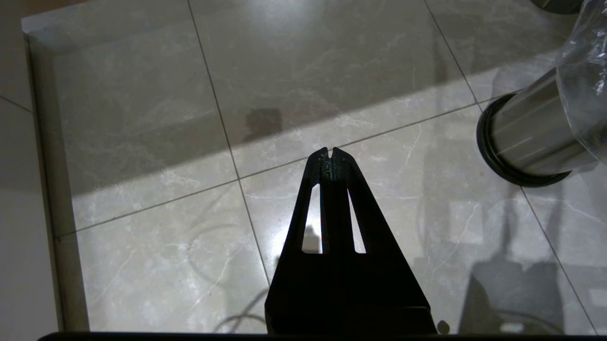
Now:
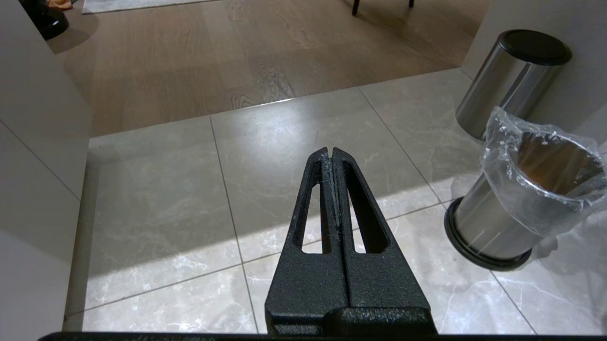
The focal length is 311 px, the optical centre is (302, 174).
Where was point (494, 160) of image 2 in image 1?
[580, 62]
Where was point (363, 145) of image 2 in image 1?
[386, 21]
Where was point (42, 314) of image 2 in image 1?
[20, 253]
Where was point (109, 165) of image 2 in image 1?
[63, 55]
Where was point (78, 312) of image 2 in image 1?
[71, 233]
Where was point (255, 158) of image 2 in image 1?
[246, 43]
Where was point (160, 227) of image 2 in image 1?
[140, 136]
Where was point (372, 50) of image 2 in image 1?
out of view
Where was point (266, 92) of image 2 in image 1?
out of view
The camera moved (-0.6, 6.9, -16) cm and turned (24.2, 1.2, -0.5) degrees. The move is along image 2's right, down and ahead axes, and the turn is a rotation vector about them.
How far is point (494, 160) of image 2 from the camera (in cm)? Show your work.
Match in image 1: (580, 62)
Lens distortion: small
Without the rotation = (580, 62) rotated by (-24.2, -1.2, 0.5) degrees = (554, 201)
Parallax in x = 554 − 494 = 60 px
Pixels from centre = 554 − 302 = 252 px
Depth = (focal length × move right − pixels from centre × move ahead) / parallax = (311 × (-0.6) − 252 × (-16)) / 60 = (-186.6 − (-4032)) / 60 = 3845.4 / 60 = 64.1 cm
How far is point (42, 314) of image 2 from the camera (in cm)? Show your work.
Match in image 1: (20, 253)
Lens distortion: small
Without the rotation = (20, 253) rotated by (-24.2, -1.2, 0.5) degrees = (-64, 422)
Parallax in y = 422 − 314 = 108 px
Pixels from centre = 422 − 174 = 248 px
Depth = (focal length × move down − pixels from centre × move ahead) / parallax = (311 × 6.9 − 248 × (-16)) / 108 = (2145.9 − (-3968)) / 108 = 6113.9 / 108 = 56.6 cm
